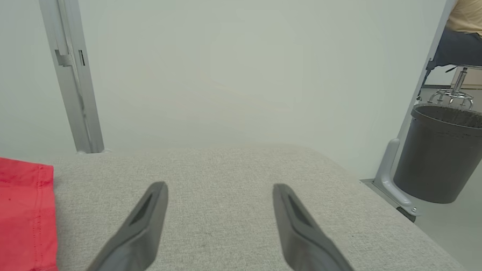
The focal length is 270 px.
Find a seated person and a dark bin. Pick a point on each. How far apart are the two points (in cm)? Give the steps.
Seated person: at (474, 23), depth ≈ 164.7 cm
Dark bin: at (446, 152), depth ≈ 90.0 cm
Offset in the image plane ≈ 127.9 cm
Depth offset = 164.7 - 90.0 = 74.7 cm
Total distance = sqrt(offset in the image plane^2 + depth offset^2) = sqrt(127.9^2 + 74.7^2) = 148.1 cm
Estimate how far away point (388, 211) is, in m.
0.337
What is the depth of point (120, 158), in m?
0.422
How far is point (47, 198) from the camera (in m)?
0.278
